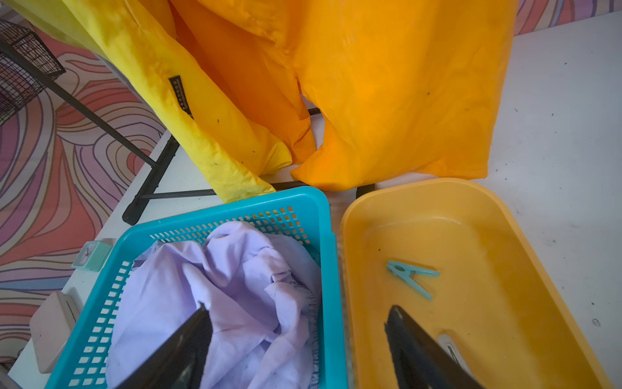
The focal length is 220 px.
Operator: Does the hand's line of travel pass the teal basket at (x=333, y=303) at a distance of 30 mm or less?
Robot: No
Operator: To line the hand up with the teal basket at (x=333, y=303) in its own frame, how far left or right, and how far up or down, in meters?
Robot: Right by 0.028 m, then down by 0.078 m
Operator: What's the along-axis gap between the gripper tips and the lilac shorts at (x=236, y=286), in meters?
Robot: 0.122 m
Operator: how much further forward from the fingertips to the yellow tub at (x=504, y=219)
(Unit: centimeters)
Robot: 12.0 cm
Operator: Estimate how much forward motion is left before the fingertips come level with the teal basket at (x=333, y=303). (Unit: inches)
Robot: 2.7 in
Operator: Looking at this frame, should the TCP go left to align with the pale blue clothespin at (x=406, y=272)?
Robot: No
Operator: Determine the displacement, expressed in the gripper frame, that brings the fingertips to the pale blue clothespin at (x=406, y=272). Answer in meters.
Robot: Right by 0.127 m, then down by 0.110 m, then forward by 0.136 m
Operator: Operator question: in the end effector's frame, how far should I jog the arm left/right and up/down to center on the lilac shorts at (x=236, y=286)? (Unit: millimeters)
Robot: Left by 78 mm, then down by 118 mm
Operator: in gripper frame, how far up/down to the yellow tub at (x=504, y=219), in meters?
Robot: Down by 0.028 m
